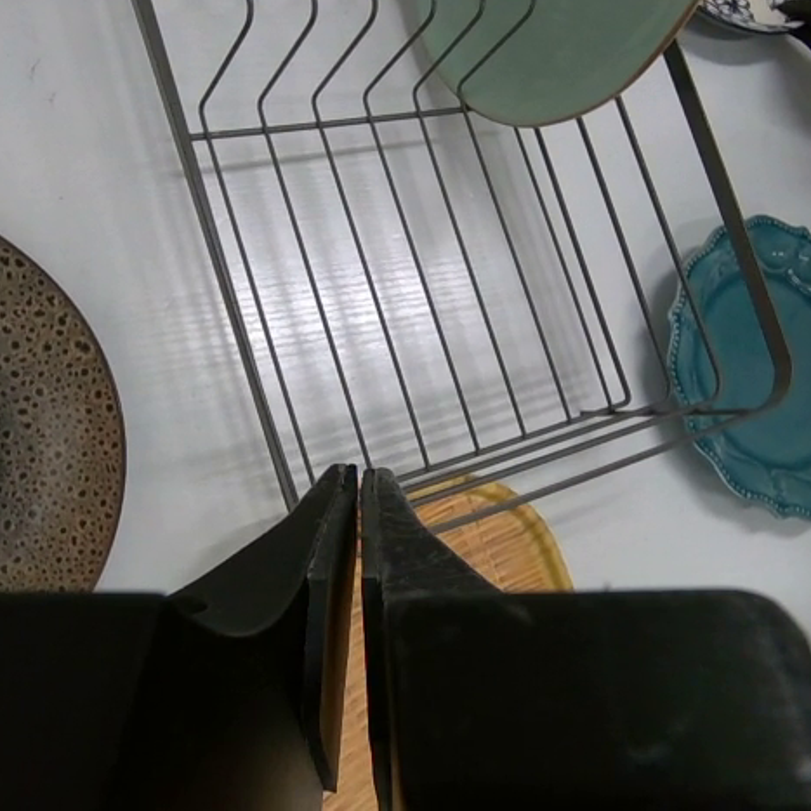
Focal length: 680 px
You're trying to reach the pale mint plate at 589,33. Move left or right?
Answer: right
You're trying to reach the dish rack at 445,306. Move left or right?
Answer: right
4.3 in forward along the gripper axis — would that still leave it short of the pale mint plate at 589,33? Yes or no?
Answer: yes
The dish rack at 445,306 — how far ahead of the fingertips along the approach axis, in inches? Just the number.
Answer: 8.1
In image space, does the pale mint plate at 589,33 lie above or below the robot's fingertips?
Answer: above
